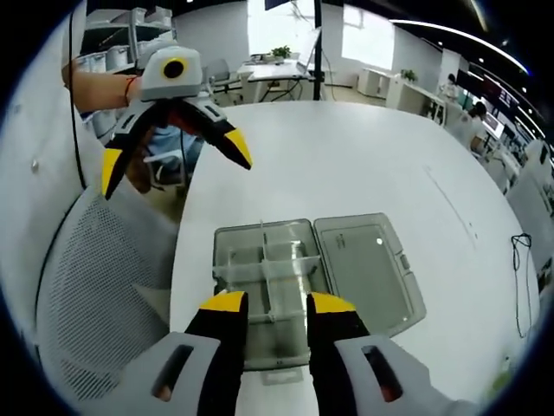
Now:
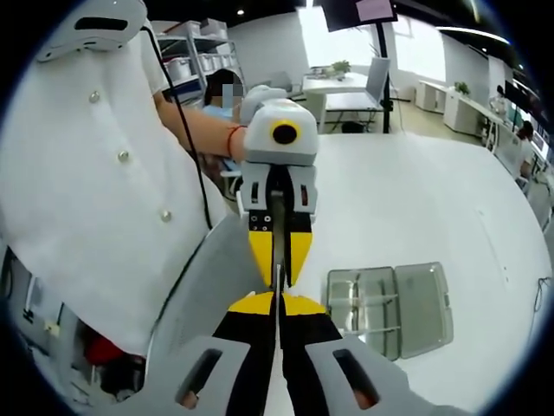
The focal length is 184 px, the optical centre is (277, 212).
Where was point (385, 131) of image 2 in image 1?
[315, 98]
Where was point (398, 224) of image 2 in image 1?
[320, 176]
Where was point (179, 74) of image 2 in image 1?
[116, 62]
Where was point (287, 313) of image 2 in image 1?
on the gripper
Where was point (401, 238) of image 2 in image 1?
[324, 190]
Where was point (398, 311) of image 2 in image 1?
[327, 279]
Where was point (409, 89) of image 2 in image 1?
[352, 76]
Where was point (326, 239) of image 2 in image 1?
[225, 198]
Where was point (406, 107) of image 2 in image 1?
[347, 93]
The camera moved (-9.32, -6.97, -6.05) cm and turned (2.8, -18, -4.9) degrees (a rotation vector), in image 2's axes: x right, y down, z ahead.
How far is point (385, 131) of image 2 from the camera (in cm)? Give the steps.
Same point in image 1: (315, 98)
Lens distortion: too large to triangulate
Estimated depth ≈ 78.1 cm
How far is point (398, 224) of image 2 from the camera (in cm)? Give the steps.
Same point in image 1: (320, 176)
Lens distortion: too large to triangulate
Estimated depth ≈ 35.6 cm
